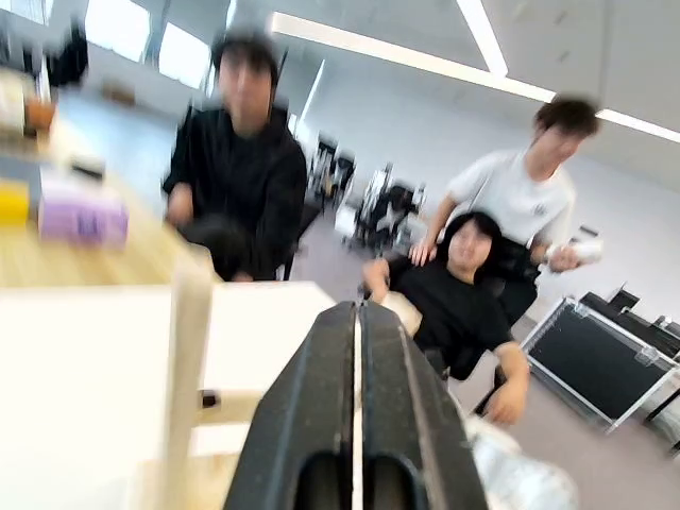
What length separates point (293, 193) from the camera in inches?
43.98

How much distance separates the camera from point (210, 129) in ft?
3.47

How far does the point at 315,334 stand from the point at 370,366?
16 millimetres

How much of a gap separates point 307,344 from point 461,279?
3.768 feet

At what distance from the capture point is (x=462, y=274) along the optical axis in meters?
1.13

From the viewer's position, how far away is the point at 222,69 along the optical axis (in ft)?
3.11

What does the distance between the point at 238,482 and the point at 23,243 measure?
0.74 m

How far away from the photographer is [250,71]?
942mm

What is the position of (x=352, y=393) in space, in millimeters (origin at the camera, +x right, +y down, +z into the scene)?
(0, 22, 61)

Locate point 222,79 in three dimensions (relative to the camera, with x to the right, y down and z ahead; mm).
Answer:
(-379, -594, 958)

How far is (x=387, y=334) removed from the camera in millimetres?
73

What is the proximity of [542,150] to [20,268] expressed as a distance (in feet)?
4.70

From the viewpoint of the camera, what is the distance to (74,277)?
0.54 m

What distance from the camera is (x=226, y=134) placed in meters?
1.06

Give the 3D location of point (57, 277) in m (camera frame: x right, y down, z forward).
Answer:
(-0.475, -0.002, 0.521)

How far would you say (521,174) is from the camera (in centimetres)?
125.4

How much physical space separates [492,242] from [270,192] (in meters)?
0.77

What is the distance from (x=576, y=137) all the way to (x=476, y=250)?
19.90 inches
